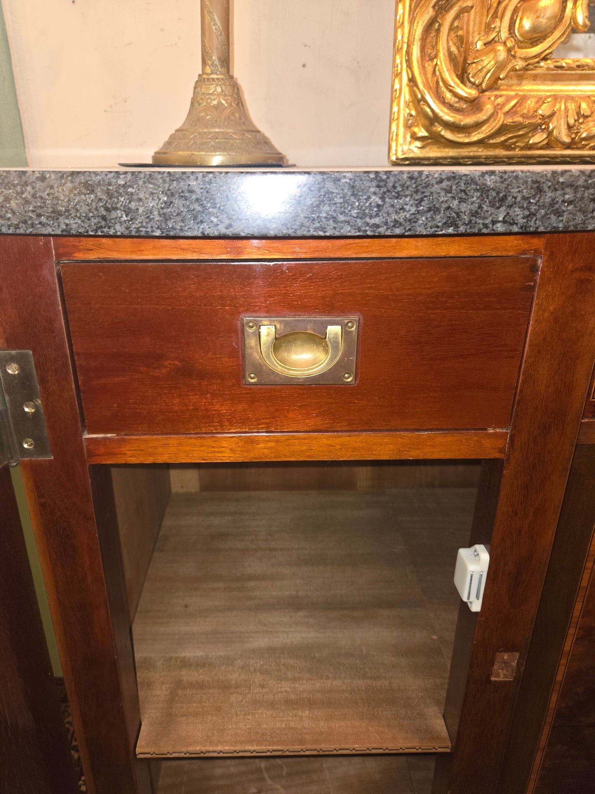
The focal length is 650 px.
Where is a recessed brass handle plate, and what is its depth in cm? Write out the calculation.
Location: (300, 350)
Edge pixels: (243, 351), (356, 348)
Apparent size = sqrt((356 - 243)^2 + (351 - 348)^2) = 113 px
Actual size: about 8.3 cm
Distance = focal length * actual size / apparent size = 650 * 8.3 / 113 = 47.7 cm
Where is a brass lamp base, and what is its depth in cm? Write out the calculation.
Location: (218, 131)
Edge pixels: (178, 128), (286, 158)
Apparent size = sqrt((286 - 178)^2 + (158 - 128)^2) = 112 px
Actual size: about 10.5 cm
Distance = focal length * actual size / apparent size = 650 * 10.5 / 112 = 60.9 cm
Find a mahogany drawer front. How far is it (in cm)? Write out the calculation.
Location: (199, 344)
Edge pixels: (72, 344), (524, 336)
Apparent size = sqrt((524 - 72)^2 + (344 - 336)^2) = 452 px
Actual size: about 32.8 cm
Distance = focal length * actual size / apparent size = 650 * 32.8 / 452 = 47.2 cm
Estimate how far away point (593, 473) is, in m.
0.521
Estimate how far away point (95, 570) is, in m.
0.530
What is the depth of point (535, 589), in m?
0.549
